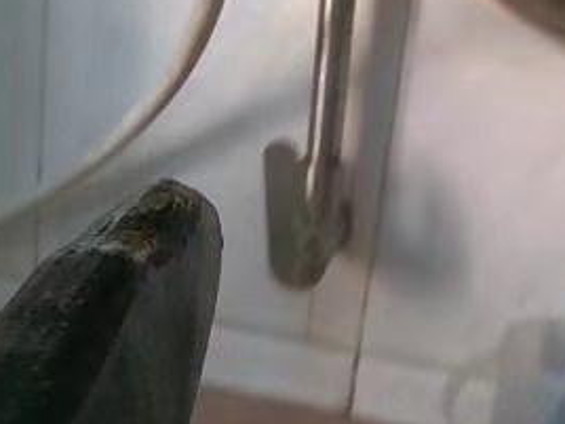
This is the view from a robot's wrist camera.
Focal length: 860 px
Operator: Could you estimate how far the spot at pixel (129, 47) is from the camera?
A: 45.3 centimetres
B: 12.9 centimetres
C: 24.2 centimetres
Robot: A
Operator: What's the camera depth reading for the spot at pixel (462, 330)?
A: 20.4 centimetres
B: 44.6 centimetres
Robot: B
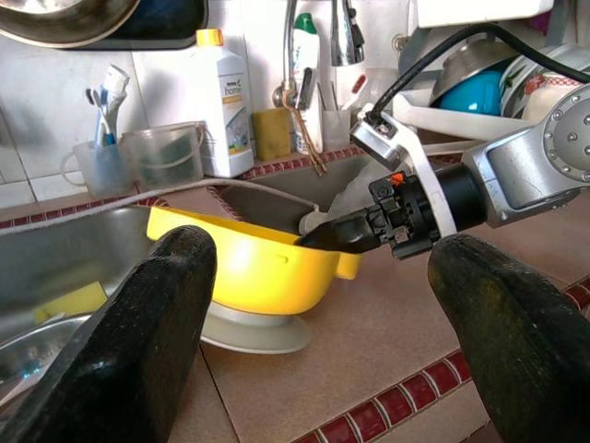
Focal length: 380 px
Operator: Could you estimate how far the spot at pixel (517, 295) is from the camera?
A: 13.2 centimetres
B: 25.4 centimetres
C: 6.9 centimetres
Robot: C
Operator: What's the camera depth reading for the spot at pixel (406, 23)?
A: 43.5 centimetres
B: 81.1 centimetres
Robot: B
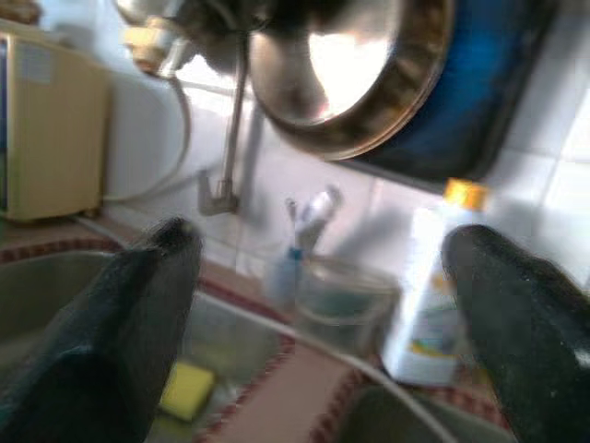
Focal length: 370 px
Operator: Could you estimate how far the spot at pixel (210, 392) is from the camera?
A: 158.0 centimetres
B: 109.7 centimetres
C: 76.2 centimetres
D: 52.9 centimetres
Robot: D
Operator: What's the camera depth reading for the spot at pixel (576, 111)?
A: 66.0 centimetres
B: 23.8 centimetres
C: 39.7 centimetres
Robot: C
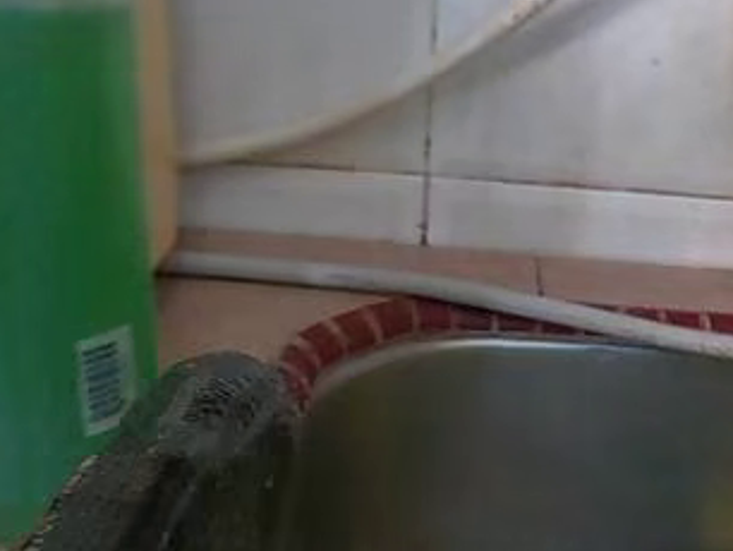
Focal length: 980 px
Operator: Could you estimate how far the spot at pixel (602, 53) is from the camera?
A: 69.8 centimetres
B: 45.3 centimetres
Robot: B
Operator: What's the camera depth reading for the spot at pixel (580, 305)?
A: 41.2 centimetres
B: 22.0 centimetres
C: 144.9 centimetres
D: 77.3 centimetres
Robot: A
